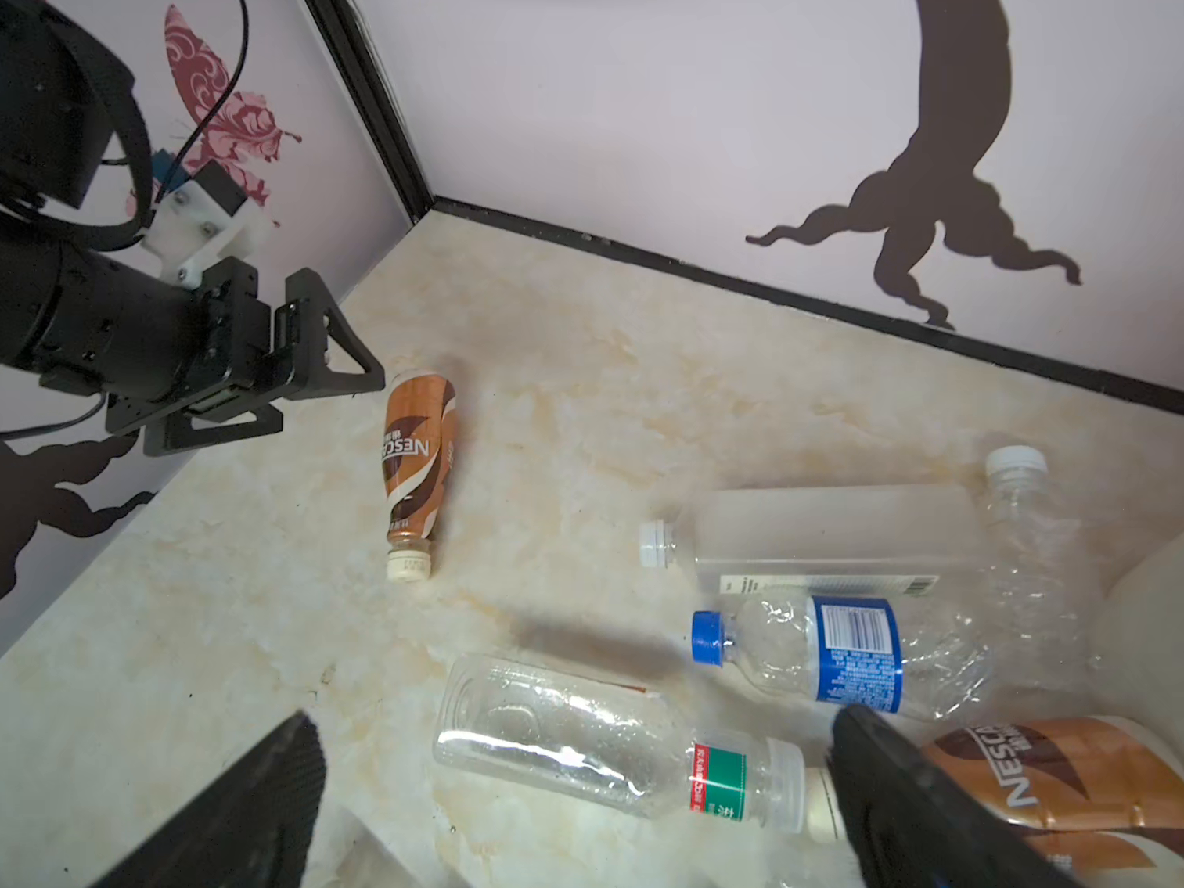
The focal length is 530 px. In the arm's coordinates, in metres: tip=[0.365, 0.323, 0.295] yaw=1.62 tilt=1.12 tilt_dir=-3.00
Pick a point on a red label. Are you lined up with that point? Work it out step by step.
Red label: at (703, 751)
Spot straight below the gripper: (661, 817)
Offset right in the picture ~ 0.028 m
Offset up in the picture ~ 0.026 m
Picture right, in the arm's axes = (cos(yaw), sin(yaw)) = (cos(1.62), sin(1.62)) = (-0.049, 0.999)
Picture up, in the arm's axes = (-sin(yaw), cos(yaw)) = (-0.999, -0.049)
Move = offset right * picture right + offset up * picture up = 0.028 * (-0.049, 0.999) + 0.026 * (-0.999, -0.049) = (-0.027, 0.027) m
Goal = tip + move = (0.365, 0.323) + (-0.027, 0.027) = (0.338, 0.350) m
Distance to move = sqrt((-0.027)**2 + 0.027**2) = 0.038 m
Lined up (within 0.02 m)? 0.038 >= 0.02, so no
